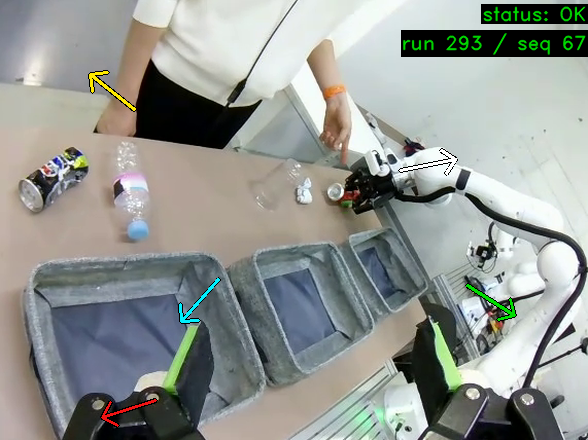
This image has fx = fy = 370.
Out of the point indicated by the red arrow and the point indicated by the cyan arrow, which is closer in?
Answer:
point indicated by the red arrow
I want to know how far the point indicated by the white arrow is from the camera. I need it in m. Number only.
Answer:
3.497
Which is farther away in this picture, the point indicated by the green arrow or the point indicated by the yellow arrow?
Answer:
point indicated by the green arrow
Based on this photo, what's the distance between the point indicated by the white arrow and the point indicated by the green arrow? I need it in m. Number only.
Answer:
1.686
